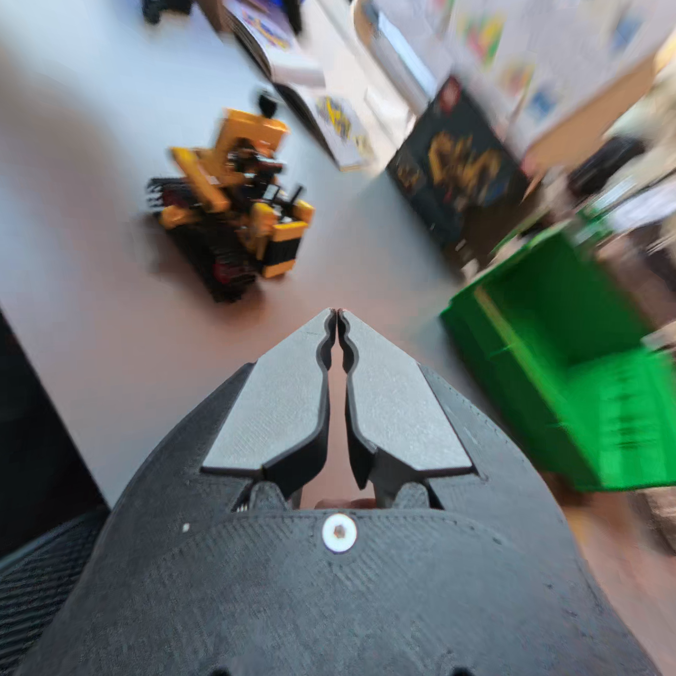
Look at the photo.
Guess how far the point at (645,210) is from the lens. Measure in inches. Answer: About 71.0 in from the camera.
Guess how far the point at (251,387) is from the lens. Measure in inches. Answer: About 3.4 in from the camera.
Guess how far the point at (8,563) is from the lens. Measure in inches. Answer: About 4.5 in from the camera.
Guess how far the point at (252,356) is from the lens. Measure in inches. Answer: About 6.3 in from the camera.
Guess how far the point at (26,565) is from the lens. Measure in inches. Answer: About 4.6 in from the camera.
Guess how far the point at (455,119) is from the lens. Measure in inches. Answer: About 12.0 in from the camera.
